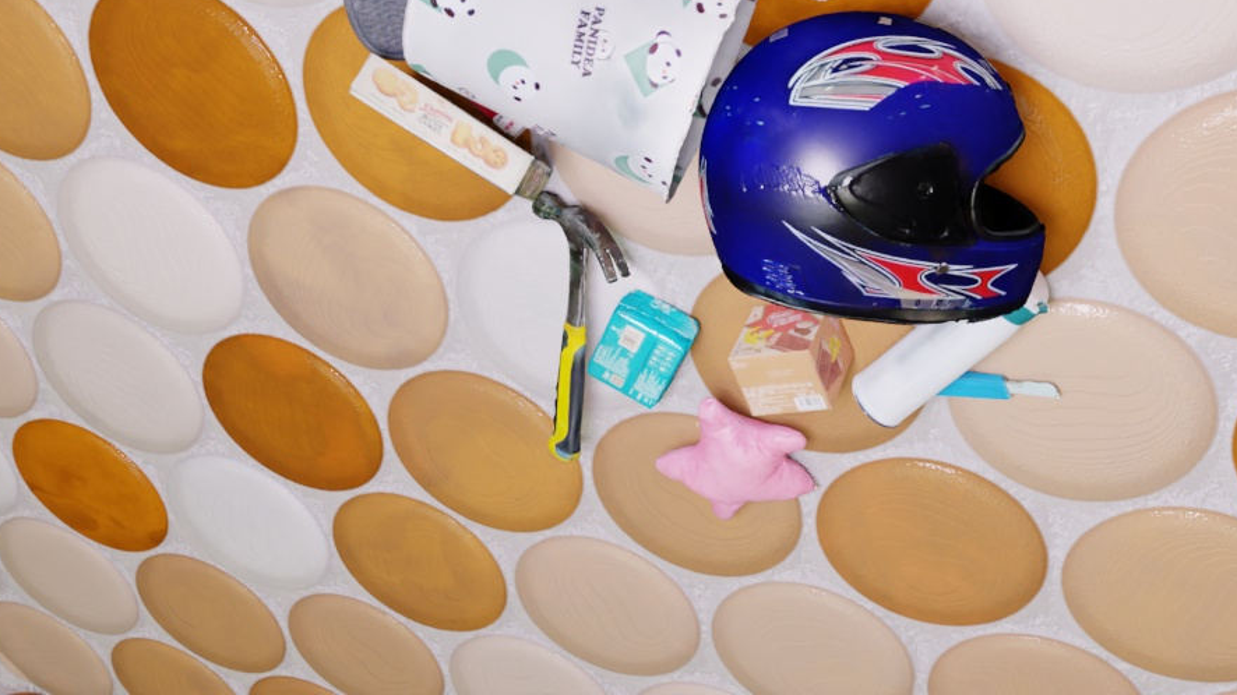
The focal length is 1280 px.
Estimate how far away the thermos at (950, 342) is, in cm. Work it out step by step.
Edge pixels: (865, 413), (1043, 275)
Physical size across the view ~ 22.3 cm
Size in the image = sqrt((1043 - 865)**2 + (413 - 275)**2) = 225 px
Depth = focal length * physical size / size in the image = 1280 * 22.3 / 225 = 126.9 cm
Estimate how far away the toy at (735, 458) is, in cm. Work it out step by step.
Edge pixels: (700, 403), (813, 490)
Physical size across the view ~ 16.3 cm
Size in the image = sqrt((813 - 700)**2 + (490 - 403)**2) = 143 px
Depth = focal length * physical size / size in the image = 1280 * 16.3 / 143 = 145.9 cm
